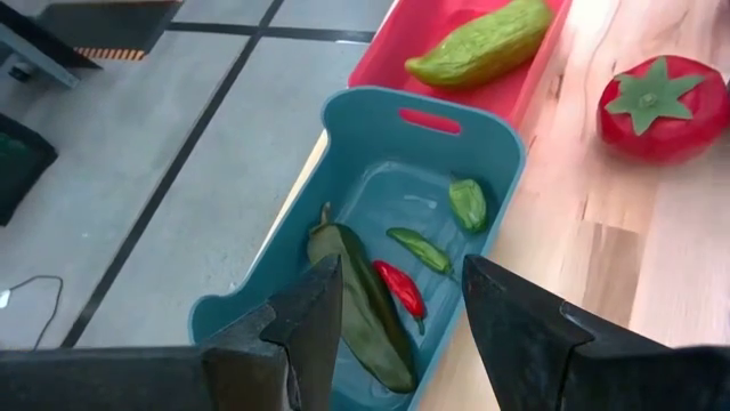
Find the depth of the point at x=648, y=176. Use cm.
Answer: 25.4 centimetres
nearer the camera? the point at x=476, y=330 or the pale green vegetable at x=479, y=46
Answer: the point at x=476, y=330
The teal basket at x=422, y=228 — depth (cm)?
Answer: 28.3 centimetres
Using depth, how far is the point at x=248, y=160 from the teal basket at x=422, y=228 (cm)?
Answer: 134.2 centimetres
What depth does the camera see the point at x=32, y=45 at (cm)?
Answer: 196.5 centimetres
Distance of the point at x=248, y=160 from the lens (cm)?
Answer: 149.7 centimetres
